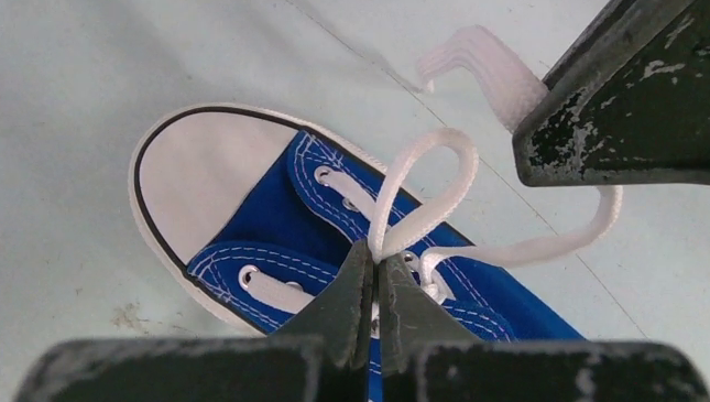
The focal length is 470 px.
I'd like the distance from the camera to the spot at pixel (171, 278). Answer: 21.6 cm.
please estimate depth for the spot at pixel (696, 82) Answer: 6.8 cm.
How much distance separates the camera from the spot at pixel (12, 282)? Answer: 21.3 cm.
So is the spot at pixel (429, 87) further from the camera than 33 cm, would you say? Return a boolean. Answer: False
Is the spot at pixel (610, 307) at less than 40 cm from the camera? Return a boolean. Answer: True
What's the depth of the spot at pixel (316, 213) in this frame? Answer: 18.0 cm.
